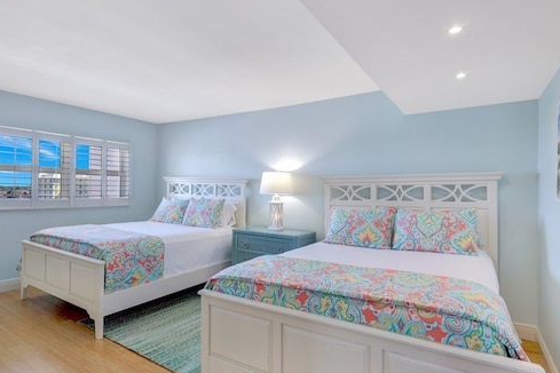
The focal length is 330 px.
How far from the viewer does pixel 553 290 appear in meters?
2.48

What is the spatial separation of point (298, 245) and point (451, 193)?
1593mm

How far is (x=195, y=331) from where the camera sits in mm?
2847

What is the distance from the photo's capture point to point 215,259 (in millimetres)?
3985

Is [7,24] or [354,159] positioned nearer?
[7,24]

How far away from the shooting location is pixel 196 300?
11.8 feet

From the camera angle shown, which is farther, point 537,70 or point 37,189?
point 37,189

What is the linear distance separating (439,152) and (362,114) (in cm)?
89

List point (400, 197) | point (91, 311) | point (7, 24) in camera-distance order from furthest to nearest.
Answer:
point (400, 197) → point (91, 311) → point (7, 24)

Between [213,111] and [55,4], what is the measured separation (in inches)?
109

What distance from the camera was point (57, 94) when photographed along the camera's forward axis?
3.79 metres

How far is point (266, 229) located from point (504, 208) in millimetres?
2413

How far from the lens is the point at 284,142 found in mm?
4343

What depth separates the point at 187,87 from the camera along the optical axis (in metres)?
3.51

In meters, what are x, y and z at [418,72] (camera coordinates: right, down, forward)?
(0.94, -0.78, 2.36)

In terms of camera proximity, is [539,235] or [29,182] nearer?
[539,235]

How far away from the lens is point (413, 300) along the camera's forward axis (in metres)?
1.55

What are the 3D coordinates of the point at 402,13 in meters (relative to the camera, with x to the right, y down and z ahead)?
(0.56, -0.80, 1.59)

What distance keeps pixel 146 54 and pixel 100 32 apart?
415mm

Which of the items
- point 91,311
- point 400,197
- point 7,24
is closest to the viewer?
point 7,24

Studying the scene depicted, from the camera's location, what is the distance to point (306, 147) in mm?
4173

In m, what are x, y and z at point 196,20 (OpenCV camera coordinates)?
(-0.54, -1.07, 2.10)

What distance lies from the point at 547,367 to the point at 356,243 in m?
1.58
